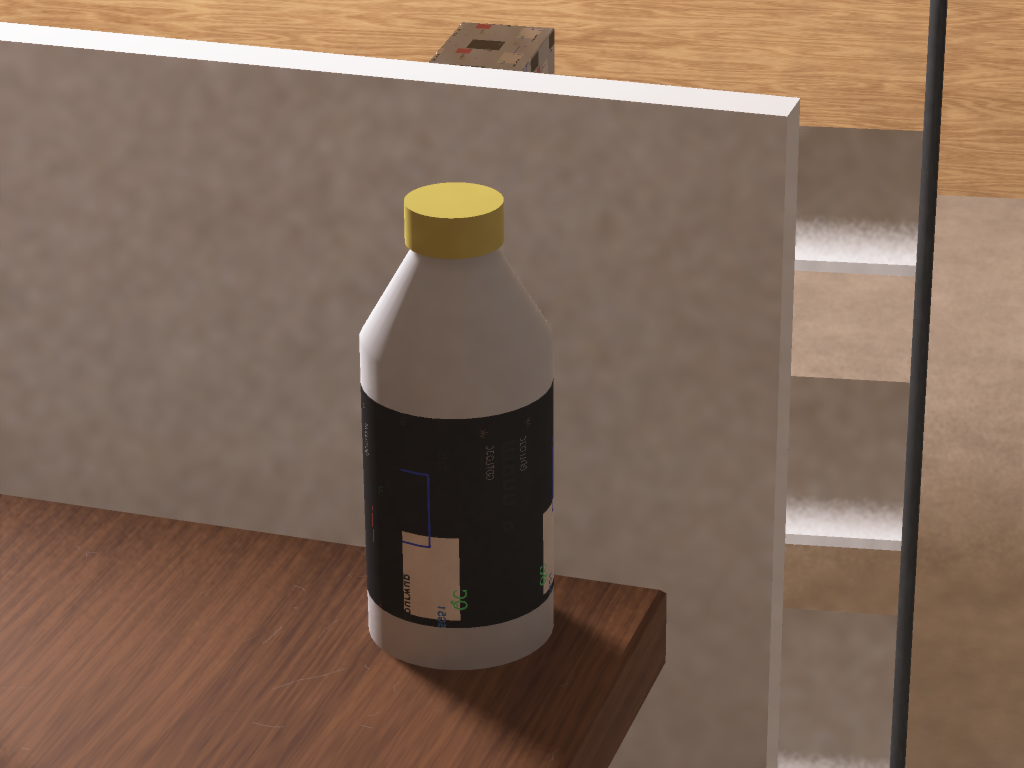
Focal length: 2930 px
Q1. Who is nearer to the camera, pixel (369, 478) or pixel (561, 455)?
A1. pixel (369, 478)

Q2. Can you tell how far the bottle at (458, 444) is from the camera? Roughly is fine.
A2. around 88 centimeters

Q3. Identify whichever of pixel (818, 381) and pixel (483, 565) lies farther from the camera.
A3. pixel (818, 381)

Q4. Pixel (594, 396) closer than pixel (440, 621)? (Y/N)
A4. N

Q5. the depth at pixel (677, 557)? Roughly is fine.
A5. around 109 centimeters

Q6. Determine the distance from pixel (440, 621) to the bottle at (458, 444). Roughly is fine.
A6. around 6 centimeters

